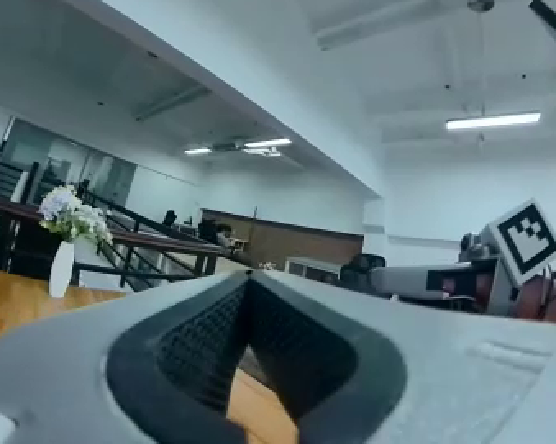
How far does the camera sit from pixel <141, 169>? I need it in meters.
5.85
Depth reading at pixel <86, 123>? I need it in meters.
4.71
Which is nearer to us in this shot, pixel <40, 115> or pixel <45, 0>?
pixel <45, 0>
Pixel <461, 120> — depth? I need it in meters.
2.73
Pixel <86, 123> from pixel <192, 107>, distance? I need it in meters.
2.87
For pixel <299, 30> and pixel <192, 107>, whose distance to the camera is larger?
pixel <192, 107>
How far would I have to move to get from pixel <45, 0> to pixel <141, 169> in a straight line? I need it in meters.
4.49
